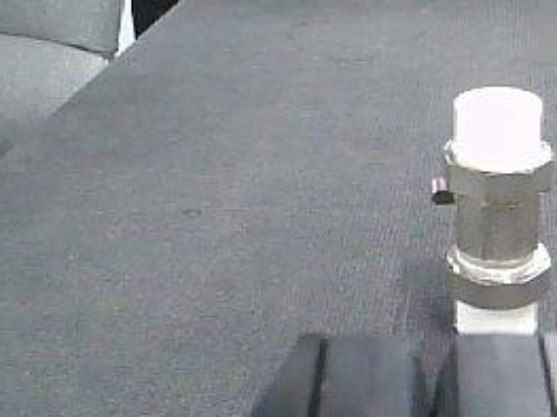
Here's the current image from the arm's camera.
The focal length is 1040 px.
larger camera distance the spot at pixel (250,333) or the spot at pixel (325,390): The spot at pixel (250,333)
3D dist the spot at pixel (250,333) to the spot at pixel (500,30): 16.2 inches
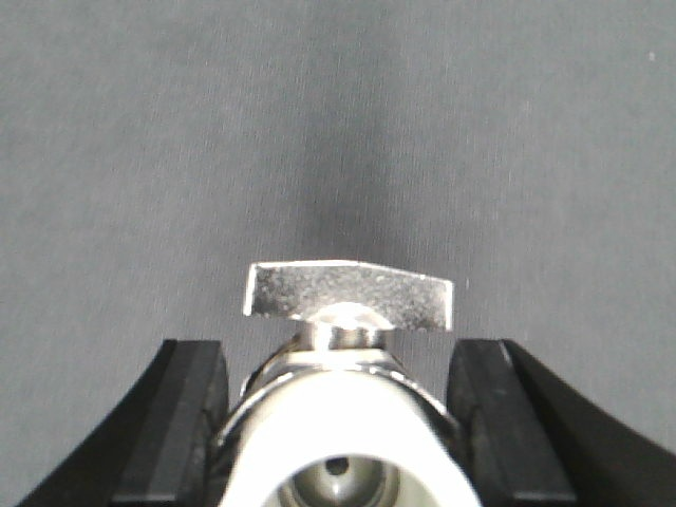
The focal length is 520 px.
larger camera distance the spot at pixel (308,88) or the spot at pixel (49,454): The spot at pixel (308,88)
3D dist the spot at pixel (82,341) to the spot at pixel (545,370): 11.5 inches
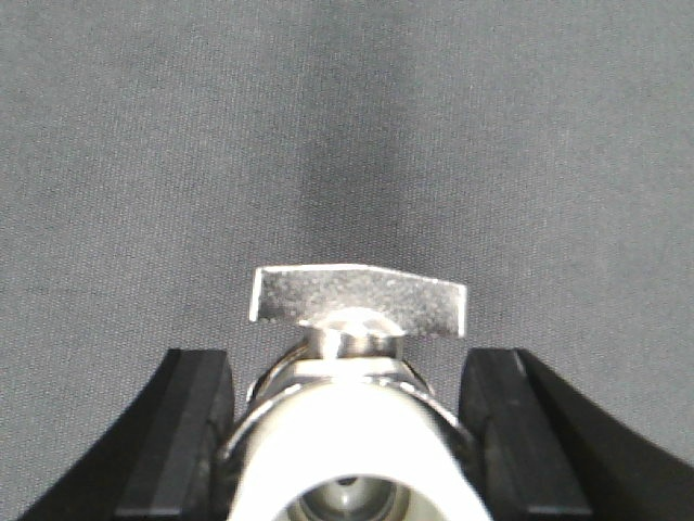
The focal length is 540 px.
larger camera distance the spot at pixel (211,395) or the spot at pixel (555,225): The spot at pixel (555,225)
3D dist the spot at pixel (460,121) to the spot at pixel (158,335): 8.3 inches
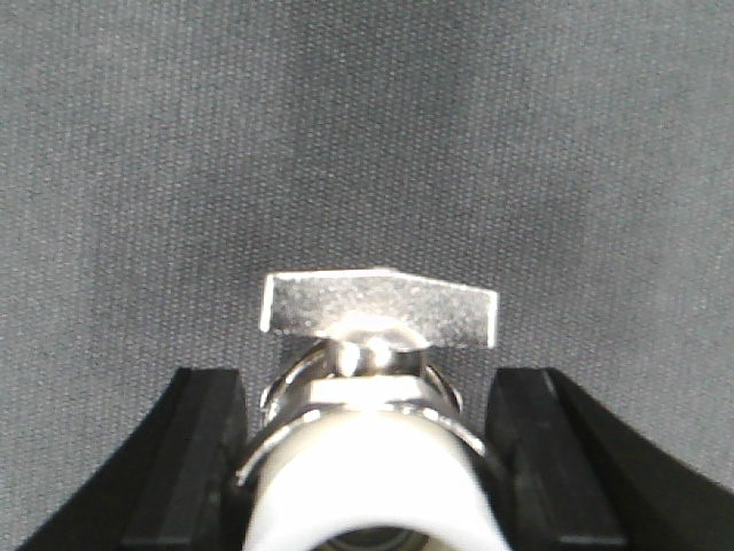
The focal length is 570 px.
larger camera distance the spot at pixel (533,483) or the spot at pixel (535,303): The spot at pixel (535,303)
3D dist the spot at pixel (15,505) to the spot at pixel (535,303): 6.3 inches
